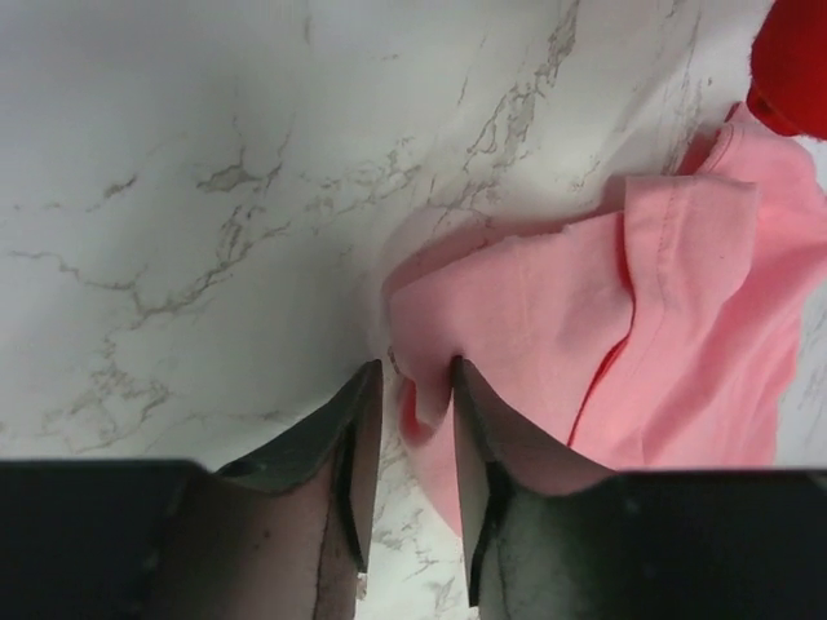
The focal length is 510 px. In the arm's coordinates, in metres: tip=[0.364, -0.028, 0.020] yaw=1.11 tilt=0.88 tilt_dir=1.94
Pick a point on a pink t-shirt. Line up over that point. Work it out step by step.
Pink t-shirt: at (582, 336)
Going straight down, the gripper lands at: (410, 372)
Error right in the picture ~ 0.072 m
Error up in the picture ~ -0.001 m
Picture right, in the arm's axes = (cos(yaw), sin(yaw)) = (cos(1.11), sin(1.11)) = (0.445, 0.896)
Picture up, in the arm's axes = (-sin(yaw), cos(yaw)) = (-0.896, 0.445)
Move = error right * picture right + error up * picture up = 0.072 * (0.445, 0.896) + (-0.001) * (-0.896, 0.445) = (0.033, 0.064) m
Target = tip + move = (0.364, -0.028) + (0.033, 0.064) = (0.397, 0.036) m
Distance to move = sqrt(0.033**2 + 0.064**2) = 0.072 m
Lined up already (within 0.02 m)? 0.072 >= 0.02, so no
